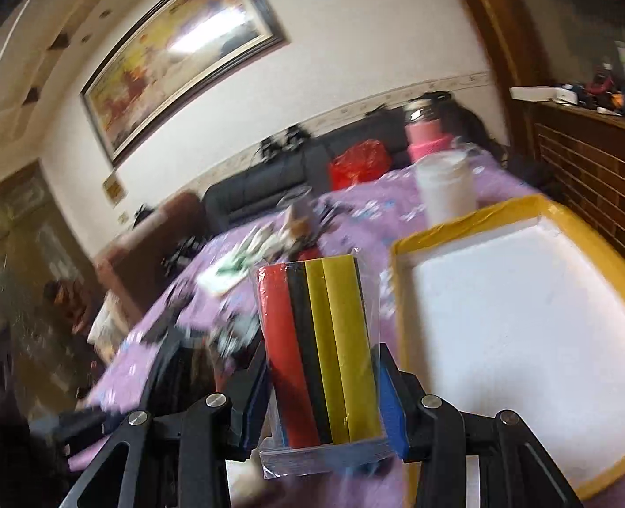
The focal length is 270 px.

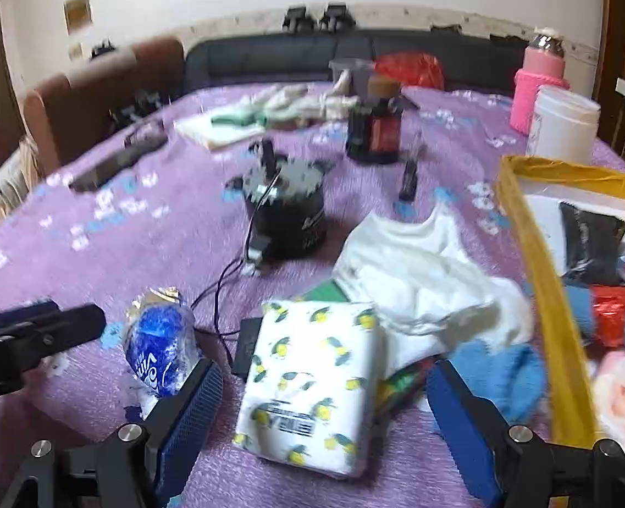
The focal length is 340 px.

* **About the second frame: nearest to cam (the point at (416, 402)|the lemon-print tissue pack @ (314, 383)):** the lemon-print tissue pack @ (314, 383)
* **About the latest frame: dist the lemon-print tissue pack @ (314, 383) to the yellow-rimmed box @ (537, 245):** 17.0 centimetres
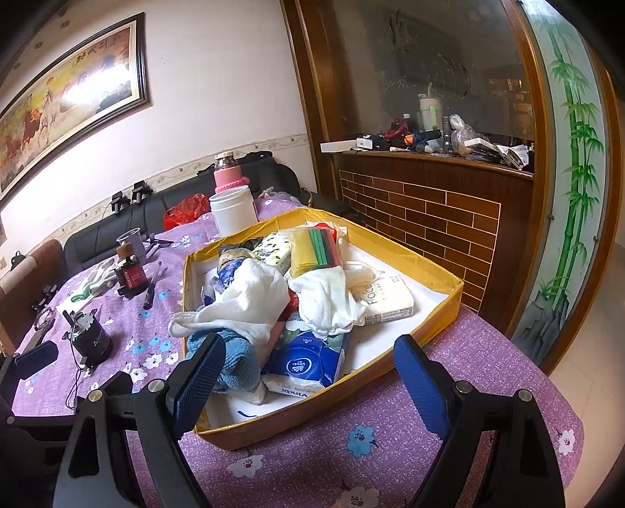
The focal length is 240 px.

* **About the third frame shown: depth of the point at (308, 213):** 40.6 centimetres
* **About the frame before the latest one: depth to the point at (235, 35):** 152.7 centimetres
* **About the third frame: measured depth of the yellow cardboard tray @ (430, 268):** 20.7 centimetres
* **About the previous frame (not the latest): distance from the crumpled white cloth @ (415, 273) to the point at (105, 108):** 161.1 centimetres
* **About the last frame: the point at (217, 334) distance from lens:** 10.5 centimetres
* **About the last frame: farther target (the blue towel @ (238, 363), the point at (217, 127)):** the point at (217, 127)
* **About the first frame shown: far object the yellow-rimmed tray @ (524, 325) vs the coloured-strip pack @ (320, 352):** the yellow-rimmed tray
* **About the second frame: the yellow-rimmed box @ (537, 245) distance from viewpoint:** 18.8 centimetres
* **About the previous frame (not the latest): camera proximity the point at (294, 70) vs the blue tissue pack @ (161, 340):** the blue tissue pack @ (161, 340)
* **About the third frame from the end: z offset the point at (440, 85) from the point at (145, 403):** 118.1 centimetres
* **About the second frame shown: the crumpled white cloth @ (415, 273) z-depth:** 16.7 centimetres
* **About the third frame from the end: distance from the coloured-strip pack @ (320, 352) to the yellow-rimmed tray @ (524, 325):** 20.9 centimetres
